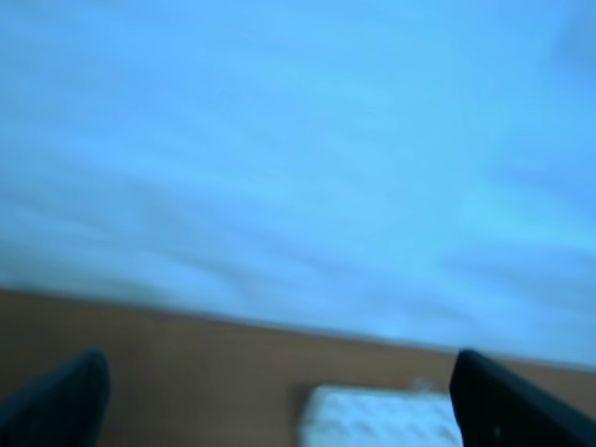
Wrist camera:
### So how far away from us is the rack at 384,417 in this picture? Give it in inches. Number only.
16.4

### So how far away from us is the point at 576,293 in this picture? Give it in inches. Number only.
21.8

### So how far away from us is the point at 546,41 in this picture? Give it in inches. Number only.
14.1

